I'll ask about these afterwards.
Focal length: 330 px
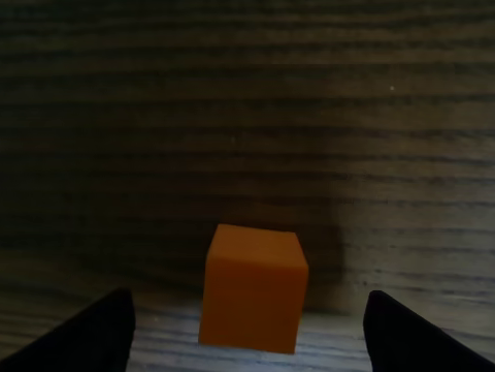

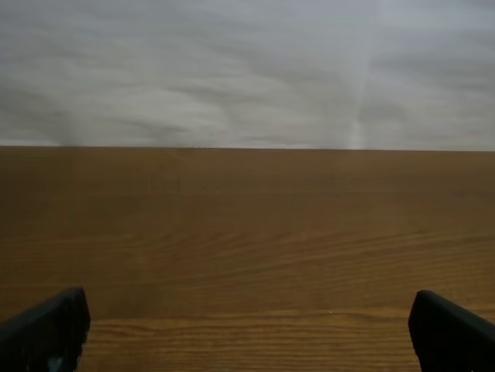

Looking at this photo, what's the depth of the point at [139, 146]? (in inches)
The distance between the camera and the point at [139, 146] comes out to 24.7 in.

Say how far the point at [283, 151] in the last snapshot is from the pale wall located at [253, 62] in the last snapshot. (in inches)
Taking depth into account, the point at [283, 151] in the last snapshot and the pale wall located at [253, 62] in the last snapshot are 6.7 in apart.

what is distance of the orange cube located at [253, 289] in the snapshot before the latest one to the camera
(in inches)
The estimated depth of the orange cube located at [253, 289] in the snapshot before the latest one from the camera is 3.4 in.

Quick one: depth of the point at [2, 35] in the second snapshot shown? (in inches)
The range from the camera to the point at [2, 35] in the second snapshot shown is 20.3 in.

